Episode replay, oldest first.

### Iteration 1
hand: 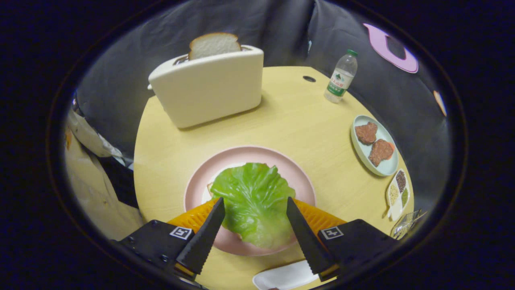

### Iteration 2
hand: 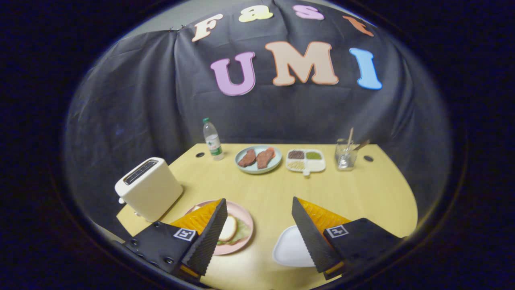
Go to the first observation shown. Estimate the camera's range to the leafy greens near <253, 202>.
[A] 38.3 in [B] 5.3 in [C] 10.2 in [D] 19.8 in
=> B
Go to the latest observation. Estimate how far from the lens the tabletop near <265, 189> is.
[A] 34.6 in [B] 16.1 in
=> B
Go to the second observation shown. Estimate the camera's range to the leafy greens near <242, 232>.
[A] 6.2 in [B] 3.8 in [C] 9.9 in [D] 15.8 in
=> C
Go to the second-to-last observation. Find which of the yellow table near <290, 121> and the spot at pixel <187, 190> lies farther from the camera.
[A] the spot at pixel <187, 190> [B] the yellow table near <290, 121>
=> B
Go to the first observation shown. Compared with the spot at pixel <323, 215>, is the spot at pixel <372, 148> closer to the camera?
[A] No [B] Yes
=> A
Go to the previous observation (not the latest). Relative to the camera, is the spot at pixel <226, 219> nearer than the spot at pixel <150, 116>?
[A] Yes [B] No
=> A
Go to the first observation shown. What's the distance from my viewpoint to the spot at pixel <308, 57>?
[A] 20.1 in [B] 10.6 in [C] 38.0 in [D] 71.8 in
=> A
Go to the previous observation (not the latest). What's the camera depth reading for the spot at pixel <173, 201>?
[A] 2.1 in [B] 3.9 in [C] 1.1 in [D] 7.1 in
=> D
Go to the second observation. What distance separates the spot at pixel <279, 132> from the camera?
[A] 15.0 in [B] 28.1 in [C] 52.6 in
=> B
